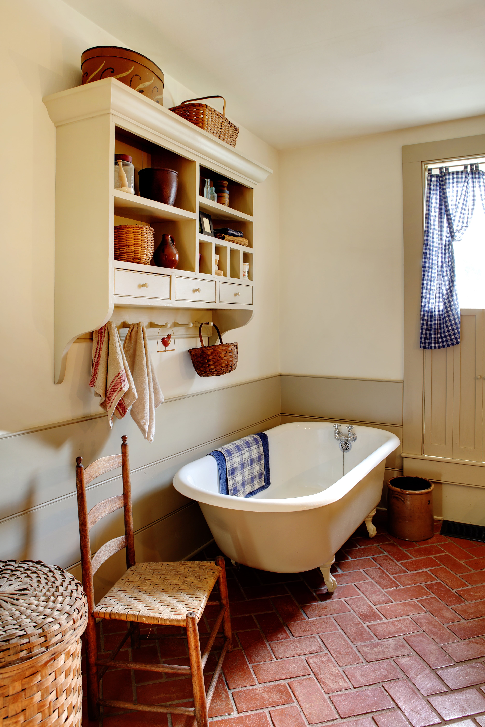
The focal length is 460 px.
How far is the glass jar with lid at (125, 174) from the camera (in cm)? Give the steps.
Endpoints: (124, 154), (124, 191)
True size ≈ 15.0 cm
Size in pixels = 191 - 154 = 37 px
Depth = focal length × true size / size in pixels = 460 × 15.0 / 37 = 186.5 cm
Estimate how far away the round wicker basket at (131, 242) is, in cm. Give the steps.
Endpoints: (113, 245), (154, 245)
True size ≈ 16.4 cm
Size in pixels = 154 - 113 = 41 px
Depth = focal length × true size / size in pixels = 460 × 16.4 / 41 = 184.0 cm
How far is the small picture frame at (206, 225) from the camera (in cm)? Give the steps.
Endpoints: (199, 211), (213, 237)
True size ≈ 15.2 cm
Size in pixels = √((213 - 199)² + (237 - 211)²) = 30 px
Depth = focal length × true size / size in pixels = 460 × 15.2 / 30 = 233.1 cm
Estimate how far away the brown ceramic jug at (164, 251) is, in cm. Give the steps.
Endpoints: (166, 234), (166, 267)
True size ≈ 15.2 cm
Size in pixels = 267 - 234 = 33 px
Depth = focal length × true size / size in pixels = 460 × 15.2 / 33 = 211.9 cm
